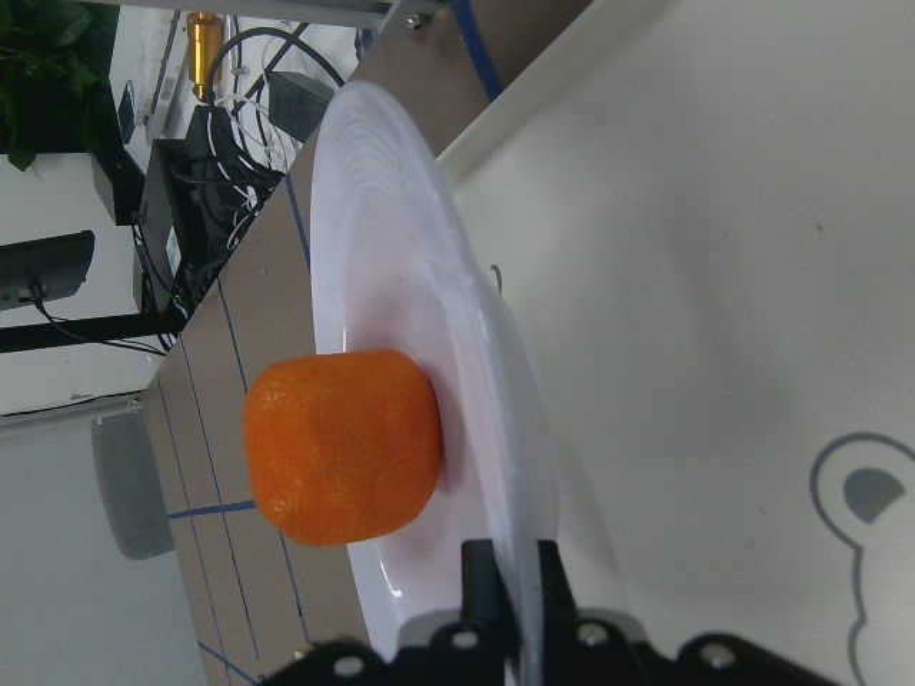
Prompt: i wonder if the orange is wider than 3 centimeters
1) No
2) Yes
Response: 2

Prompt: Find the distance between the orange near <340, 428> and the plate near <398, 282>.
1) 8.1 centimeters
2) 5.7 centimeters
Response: 2

